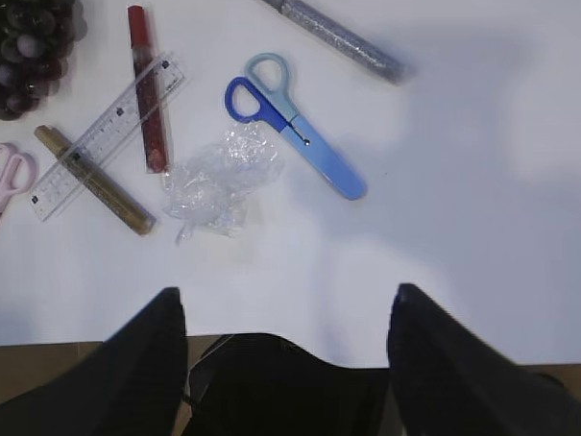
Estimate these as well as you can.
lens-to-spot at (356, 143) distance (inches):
12
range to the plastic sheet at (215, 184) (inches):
13
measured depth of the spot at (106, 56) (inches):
15
